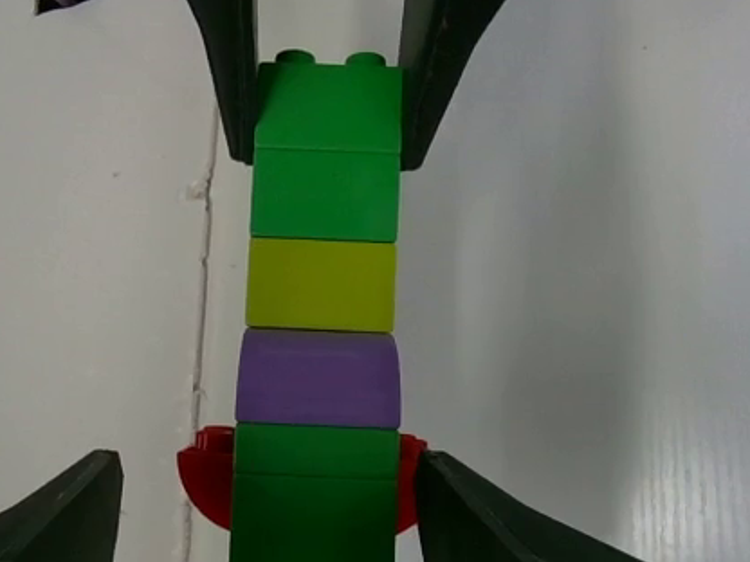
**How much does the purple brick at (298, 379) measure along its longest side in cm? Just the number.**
3.2

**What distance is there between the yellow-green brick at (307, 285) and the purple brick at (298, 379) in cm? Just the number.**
2.3

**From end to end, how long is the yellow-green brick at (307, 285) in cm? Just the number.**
3.1

